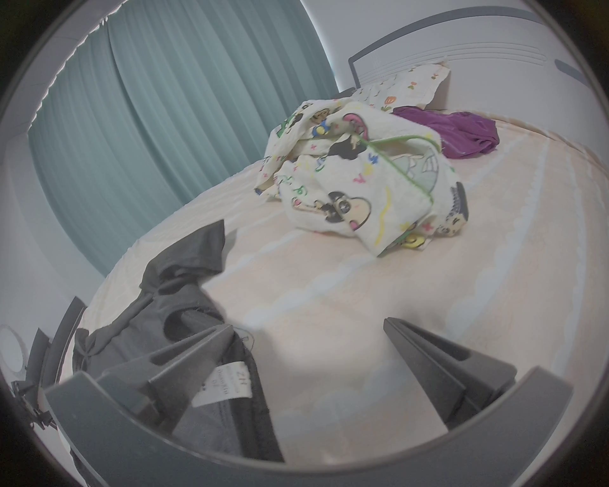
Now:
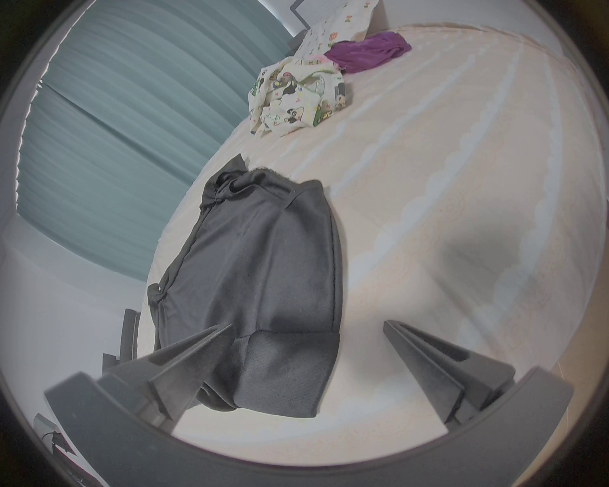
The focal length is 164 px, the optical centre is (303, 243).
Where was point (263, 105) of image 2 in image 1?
[286, 157]
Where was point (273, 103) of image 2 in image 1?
[303, 161]
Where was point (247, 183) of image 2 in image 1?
hidden
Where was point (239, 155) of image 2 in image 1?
[221, 222]
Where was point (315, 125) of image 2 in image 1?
[383, 254]
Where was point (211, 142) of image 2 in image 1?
[221, 170]
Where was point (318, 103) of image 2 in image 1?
[419, 218]
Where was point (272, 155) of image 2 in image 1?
[270, 273]
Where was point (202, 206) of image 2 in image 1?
[142, 288]
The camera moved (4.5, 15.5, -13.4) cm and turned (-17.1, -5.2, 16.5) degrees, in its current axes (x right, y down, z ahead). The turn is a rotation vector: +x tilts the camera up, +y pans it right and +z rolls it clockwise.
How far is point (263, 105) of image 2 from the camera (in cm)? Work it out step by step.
Same point in image 1: (286, 157)
Lens distortion: too large to triangulate
Depth by eye ~ 32.3 cm
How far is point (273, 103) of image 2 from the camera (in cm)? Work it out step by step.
Same point in image 1: (303, 161)
Lens distortion: too large to triangulate
Depth by eye ~ 30.5 cm
